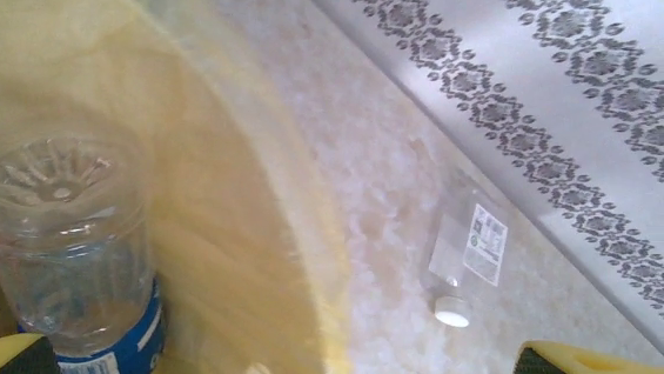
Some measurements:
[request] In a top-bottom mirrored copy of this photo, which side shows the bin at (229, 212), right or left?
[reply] left
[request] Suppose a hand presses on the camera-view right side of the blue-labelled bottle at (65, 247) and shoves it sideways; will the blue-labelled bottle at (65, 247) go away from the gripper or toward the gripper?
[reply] away from the gripper
